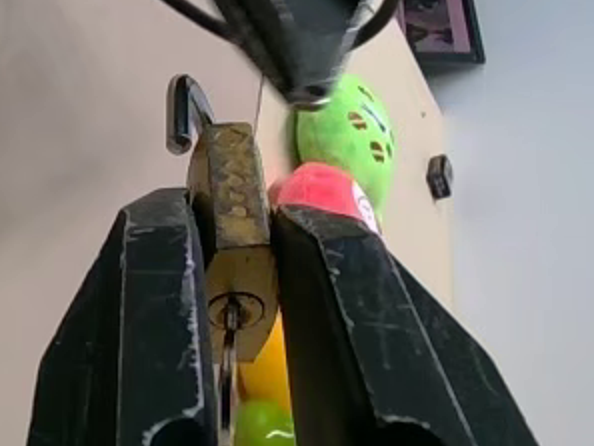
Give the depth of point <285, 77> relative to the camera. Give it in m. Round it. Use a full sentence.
From where the picture was taken, point <285, 77> is about 0.12 m away.
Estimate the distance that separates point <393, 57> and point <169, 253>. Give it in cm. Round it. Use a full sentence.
The distance from point <393, 57> to point <169, 253> is 69 cm.
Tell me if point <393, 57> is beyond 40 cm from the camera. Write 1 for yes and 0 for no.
1
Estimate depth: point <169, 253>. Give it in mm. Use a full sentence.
Point <169, 253> lies at roughly 83 mm from the camera.
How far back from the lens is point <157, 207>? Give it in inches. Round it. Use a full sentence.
The range from the camera to point <157, 207> is 4 in.
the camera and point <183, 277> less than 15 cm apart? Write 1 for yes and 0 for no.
1
